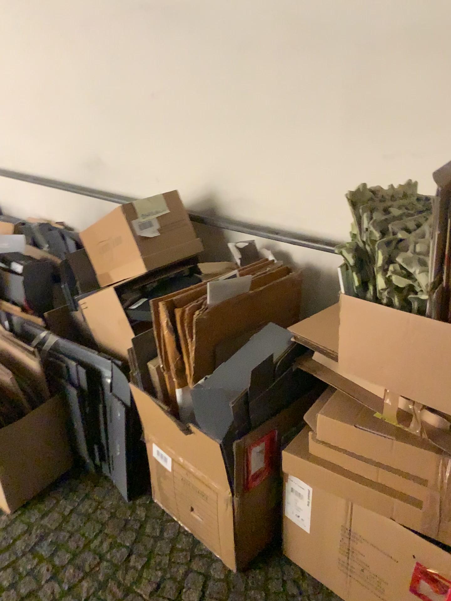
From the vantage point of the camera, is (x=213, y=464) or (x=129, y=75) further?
(x=129, y=75)

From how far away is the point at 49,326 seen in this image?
2047mm

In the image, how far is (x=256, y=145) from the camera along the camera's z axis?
1.72 meters

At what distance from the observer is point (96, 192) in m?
2.45

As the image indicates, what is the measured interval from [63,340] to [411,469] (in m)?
1.34

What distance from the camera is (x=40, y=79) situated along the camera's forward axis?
8.09 feet

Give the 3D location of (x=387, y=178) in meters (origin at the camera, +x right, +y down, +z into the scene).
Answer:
(0.47, -0.33, 1.43)

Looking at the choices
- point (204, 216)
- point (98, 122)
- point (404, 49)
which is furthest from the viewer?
point (98, 122)

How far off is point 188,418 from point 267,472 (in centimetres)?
28

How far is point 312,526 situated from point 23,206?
2.42 metres

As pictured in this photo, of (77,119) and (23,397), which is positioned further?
(77,119)

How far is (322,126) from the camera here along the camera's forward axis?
5.03 feet

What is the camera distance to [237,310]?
4.75 feet

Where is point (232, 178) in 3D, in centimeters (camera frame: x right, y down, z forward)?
(3, -43, 184)

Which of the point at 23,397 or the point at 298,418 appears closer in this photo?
the point at 298,418

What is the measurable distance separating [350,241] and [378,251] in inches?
2.8

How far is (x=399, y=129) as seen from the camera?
138cm

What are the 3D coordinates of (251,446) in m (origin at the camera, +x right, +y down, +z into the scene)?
(0.07, 0.41, 1.34)

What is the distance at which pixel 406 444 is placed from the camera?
41.0 inches

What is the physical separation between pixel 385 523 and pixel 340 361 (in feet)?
1.34

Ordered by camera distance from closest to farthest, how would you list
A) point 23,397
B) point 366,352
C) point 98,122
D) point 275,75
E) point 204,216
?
point 366,352 → point 275,75 → point 23,397 → point 204,216 → point 98,122

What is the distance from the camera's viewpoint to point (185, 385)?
4.77 ft

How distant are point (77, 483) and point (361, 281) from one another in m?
1.36
